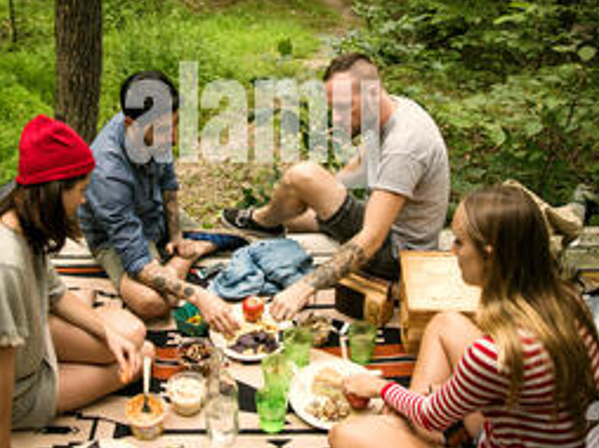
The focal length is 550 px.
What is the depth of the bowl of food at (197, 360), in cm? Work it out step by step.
Edge pixels: (178, 350), (216, 350)
Real size ≈ 18.4 cm
Apparent size = 216 − 178 = 38 px
Depth = focal length × real size / apparent size = 550 × 18.4 / 38 = 266.3 cm
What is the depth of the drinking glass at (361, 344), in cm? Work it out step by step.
Edge pixels: (363, 322), (358, 364)
Real size ≈ 20.1 cm
Apparent size = √((363 − 358)² + (364 − 322)²) = 42 px
Depth = focal length × real size / apparent size = 550 × 20.1 / 42 = 263.2 cm
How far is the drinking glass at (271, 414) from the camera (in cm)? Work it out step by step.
Edge pixels: (270, 391), (270, 435)
Real size ≈ 18.4 cm
Apparent size = 435 − 391 = 44 px
Depth = focal length × real size / apparent size = 550 × 18.4 / 44 = 230.0 cm
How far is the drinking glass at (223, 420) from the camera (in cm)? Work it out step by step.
Edge pixels: (220, 393), (220, 447)
Real size ≈ 21.9 cm
Apparent size = 447 − 393 = 54 px
Depth = focal length × real size / apparent size = 550 × 21.9 / 54 = 223.1 cm
